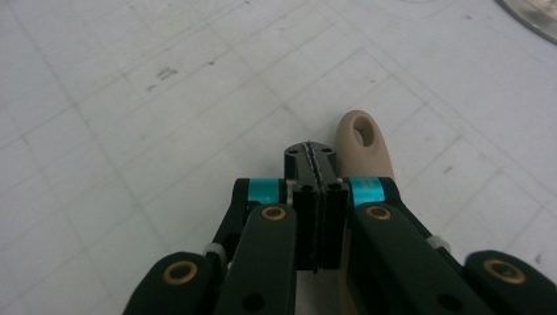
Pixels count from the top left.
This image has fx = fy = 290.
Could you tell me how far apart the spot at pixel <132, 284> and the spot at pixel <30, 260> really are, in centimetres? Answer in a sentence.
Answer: In the real scene, the spot at pixel <132, 284> and the spot at pixel <30, 260> are separated by 3.9 cm, point to point.
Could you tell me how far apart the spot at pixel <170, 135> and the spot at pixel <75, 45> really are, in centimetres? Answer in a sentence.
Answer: In the real scene, the spot at pixel <170, 135> and the spot at pixel <75, 45> are separated by 7.0 cm, point to point.
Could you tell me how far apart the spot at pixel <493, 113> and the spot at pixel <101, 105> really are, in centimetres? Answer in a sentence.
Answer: In the real scene, the spot at pixel <493, 113> and the spot at pixel <101, 105> are separated by 16.6 cm, point to point.
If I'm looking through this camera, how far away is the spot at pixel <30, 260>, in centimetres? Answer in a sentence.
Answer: From the lens, the spot at pixel <30, 260> is about 10.2 cm away.
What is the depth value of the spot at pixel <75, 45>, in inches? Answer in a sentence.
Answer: The spot at pixel <75, 45> is at a depth of 5.3 in.
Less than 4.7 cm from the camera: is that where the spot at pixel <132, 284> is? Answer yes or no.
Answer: No.
